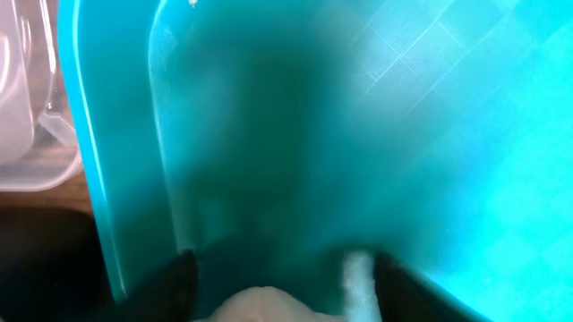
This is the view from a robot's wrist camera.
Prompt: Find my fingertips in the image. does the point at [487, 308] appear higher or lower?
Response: Lower

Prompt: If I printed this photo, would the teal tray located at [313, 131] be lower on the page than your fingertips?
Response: No

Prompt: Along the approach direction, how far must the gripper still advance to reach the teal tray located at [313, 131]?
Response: Around 14 mm

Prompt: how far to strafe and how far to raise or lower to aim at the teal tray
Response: 9 mm to the right and 41 mm up

